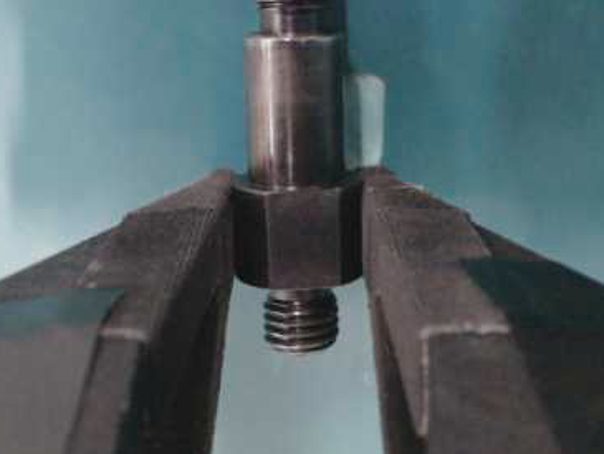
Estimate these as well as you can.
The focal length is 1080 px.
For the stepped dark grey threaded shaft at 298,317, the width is 11 mm.
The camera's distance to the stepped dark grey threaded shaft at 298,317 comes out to 160 mm.
